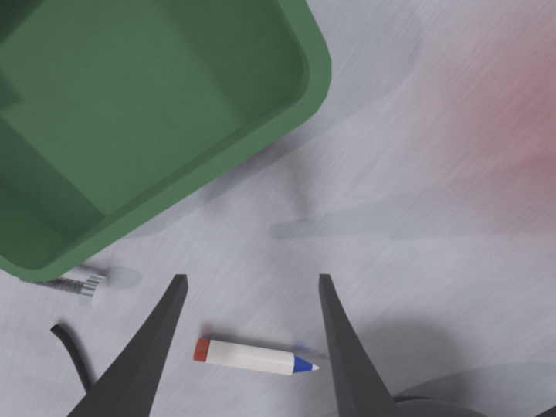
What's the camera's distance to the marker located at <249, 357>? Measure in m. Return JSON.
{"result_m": 0.211}
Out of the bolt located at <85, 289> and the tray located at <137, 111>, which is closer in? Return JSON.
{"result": "tray"}
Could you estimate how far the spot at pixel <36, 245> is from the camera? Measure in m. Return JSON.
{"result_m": 0.158}
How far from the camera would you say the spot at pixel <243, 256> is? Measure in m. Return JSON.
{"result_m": 0.184}
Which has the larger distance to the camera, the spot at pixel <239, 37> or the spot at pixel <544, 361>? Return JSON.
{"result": "spot at pixel <544, 361>"}
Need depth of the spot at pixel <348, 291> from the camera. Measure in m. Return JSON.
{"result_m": 0.198}
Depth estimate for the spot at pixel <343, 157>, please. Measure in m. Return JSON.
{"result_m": 0.154}
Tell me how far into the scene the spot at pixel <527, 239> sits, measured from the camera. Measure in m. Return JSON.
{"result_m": 0.178}
